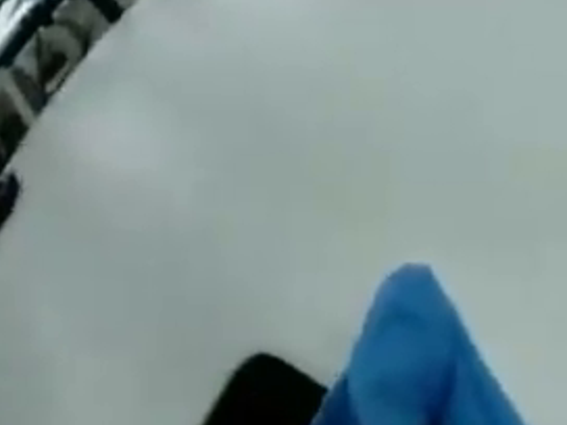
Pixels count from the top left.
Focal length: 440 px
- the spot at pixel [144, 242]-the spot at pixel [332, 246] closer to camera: spot at pixel [332, 246]
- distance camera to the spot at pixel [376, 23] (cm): 24.2
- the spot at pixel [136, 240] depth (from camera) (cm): 24.8
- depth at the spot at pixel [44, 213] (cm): 34.9
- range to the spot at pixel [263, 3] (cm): 33.1
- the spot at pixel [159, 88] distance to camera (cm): 33.9
